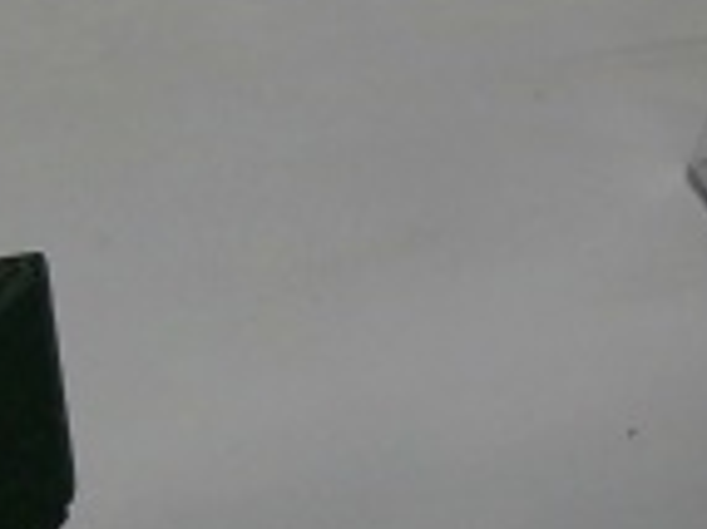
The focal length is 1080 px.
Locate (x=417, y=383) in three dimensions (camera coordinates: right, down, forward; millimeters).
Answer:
(14, 25, 229)

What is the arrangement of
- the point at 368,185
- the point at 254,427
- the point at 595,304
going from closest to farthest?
1. the point at 254,427
2. the point at 595,304
3. the point at 368,185

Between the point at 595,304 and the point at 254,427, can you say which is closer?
the point at 254,427

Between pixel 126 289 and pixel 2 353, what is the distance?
15.6 cm

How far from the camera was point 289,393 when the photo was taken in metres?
0.225

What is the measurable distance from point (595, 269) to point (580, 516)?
0.222 ft

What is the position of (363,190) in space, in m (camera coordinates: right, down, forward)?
(0.003, -0.018, 0.265)

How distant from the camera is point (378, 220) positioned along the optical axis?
0.259 m

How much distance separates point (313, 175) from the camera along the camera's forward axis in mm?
268

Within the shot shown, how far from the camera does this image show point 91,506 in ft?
0.676

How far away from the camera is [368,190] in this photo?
26.6cm

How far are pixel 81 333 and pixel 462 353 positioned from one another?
0.261 ft

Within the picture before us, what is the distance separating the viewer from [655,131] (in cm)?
29.0

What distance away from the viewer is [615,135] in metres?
0.286

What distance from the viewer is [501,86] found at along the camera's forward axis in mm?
296

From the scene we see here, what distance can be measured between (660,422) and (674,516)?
0.074 feet

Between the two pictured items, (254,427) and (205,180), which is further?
(205,180)

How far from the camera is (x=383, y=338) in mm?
236

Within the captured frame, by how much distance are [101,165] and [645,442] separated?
5.57 inches

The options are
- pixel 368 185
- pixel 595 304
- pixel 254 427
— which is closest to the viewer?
pixel 254 427

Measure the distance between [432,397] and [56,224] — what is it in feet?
0.306

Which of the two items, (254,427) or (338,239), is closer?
(254,427)

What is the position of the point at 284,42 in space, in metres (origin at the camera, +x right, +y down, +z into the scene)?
(-0.018, -0.061, 0.301)
